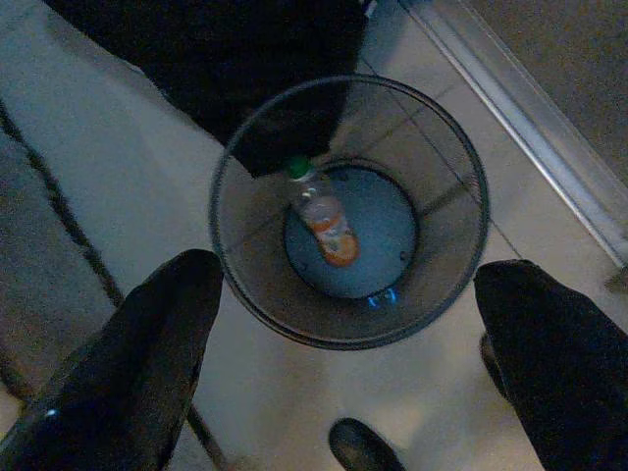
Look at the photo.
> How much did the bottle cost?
Can't tell from the photo
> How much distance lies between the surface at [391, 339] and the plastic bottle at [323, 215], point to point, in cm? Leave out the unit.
21.2
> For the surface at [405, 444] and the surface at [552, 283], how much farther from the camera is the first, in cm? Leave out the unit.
49.8
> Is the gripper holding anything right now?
No, there is nothing held between its two dark fingers.
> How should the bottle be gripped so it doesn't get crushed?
Gently, around its middle
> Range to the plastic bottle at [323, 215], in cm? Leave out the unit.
52.7
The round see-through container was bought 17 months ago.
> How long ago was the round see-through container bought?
17 months ago
